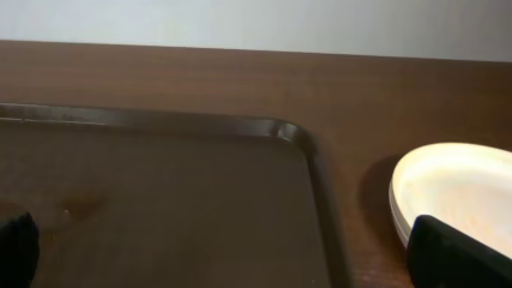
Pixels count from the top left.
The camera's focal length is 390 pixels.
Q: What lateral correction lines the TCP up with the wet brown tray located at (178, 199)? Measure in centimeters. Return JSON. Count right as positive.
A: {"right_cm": -3.8}
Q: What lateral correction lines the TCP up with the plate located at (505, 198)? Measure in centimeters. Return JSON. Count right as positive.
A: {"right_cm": 25.2}
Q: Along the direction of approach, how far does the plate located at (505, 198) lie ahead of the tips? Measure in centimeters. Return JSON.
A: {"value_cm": 20.3}
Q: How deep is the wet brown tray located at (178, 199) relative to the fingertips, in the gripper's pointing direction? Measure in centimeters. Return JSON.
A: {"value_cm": 19.3}
